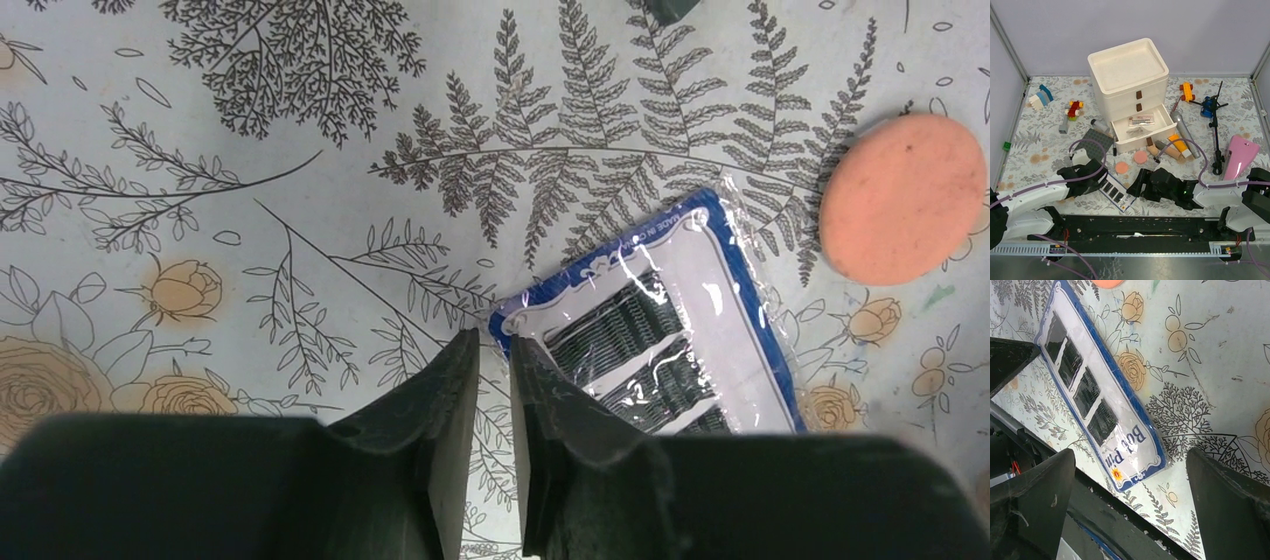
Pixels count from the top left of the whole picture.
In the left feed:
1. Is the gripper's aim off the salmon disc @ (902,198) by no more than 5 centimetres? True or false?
False
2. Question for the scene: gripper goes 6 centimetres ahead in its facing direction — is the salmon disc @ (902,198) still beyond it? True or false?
False
